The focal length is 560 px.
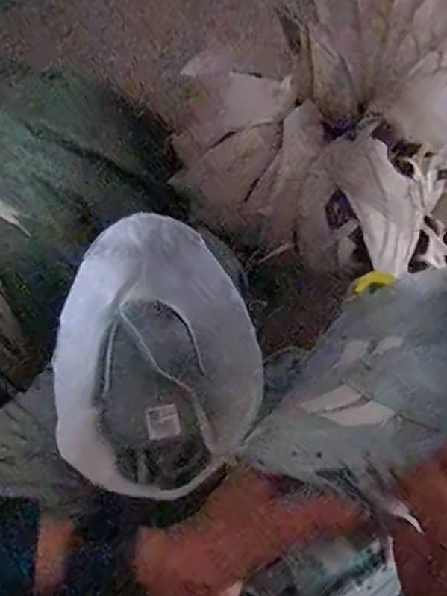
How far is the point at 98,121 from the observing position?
28.91 inches

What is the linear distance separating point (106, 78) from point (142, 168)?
121 millimetres

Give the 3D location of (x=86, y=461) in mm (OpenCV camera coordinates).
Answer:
(-103, 123, 417)

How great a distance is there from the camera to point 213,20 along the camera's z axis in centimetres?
72.5

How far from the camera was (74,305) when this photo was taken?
16.89 inches

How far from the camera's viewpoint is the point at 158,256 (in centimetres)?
46.2

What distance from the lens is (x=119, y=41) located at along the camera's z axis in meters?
0.704

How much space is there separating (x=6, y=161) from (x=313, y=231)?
380 mm

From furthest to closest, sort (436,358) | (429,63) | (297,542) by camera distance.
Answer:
(429,63)
(436,358)
(297,542)

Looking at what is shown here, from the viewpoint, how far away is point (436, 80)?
2.203ft

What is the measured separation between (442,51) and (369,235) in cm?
26.0

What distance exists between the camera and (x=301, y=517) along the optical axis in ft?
1.148

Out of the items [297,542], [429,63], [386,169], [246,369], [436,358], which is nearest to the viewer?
[297,542]

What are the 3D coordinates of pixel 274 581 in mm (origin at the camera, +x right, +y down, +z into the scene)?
(32, 177, 346)

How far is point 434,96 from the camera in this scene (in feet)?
2.195

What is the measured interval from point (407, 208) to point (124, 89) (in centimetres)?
38.5

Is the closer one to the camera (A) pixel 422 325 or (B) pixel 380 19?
(A) pixel 422 325

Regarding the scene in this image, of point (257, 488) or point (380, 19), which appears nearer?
point (257, 488)

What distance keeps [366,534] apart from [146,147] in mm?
576

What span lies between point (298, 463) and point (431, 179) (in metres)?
0.452

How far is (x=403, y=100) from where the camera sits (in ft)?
2.227

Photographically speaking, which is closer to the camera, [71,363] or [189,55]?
[71,363]

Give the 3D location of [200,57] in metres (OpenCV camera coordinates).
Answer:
(-0.030, -0.311, 0.733)
